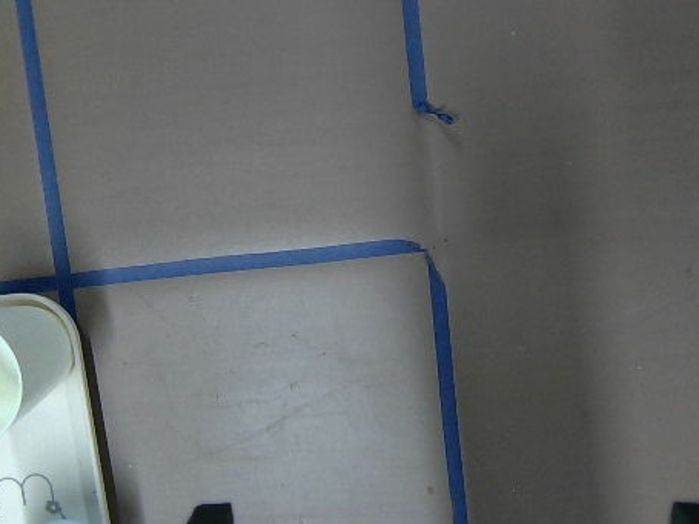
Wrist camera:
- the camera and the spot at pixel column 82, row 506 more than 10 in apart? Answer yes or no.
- yes
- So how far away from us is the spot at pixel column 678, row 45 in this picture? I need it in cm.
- 42.3 cm.
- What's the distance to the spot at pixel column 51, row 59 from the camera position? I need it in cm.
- I'd estimate 45.7 cm.
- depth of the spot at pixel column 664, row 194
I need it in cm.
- It's about 43.4 cm away.
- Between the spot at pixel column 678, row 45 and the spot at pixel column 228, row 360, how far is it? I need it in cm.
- I'd say 34.6 cm.
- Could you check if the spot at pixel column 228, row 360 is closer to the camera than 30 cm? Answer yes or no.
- no
